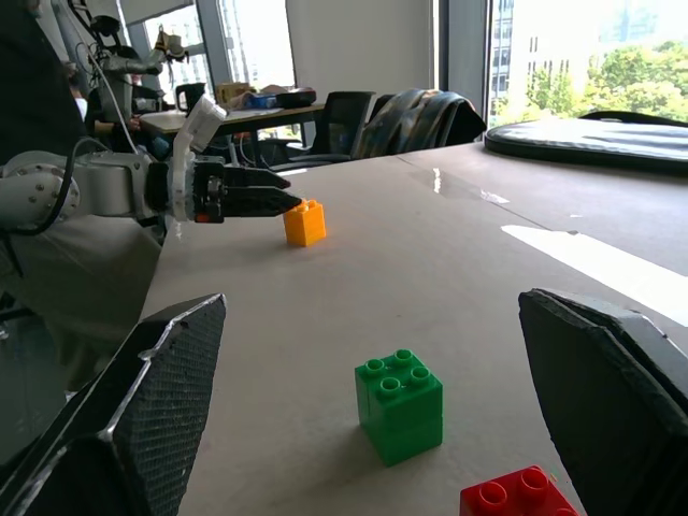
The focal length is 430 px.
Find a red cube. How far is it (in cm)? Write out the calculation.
Pixel: (520, 497)
Edge pixels: (462, 490), (559, 490)
Apparent size = 559 - 462 = 97 px
Real size ≈ 3.2 cm
Distance = focal length · real size / apparent size = 430 · 3.2 / 97 = 14.2 cm
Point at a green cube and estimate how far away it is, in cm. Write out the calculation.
Pixel: (398, 405)
Edge pixels: (380, 358), (422, 451)
Apparent size = √((422 - 380)² + (451 - 358)²) = 102 px
Real size ≈ 4.8 cm
Distance = focal length · real size / apparent size = 430 · 4.8 / 102 = 20.2 cm
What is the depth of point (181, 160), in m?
0.40
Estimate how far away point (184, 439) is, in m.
0.08
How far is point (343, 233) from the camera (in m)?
0.47
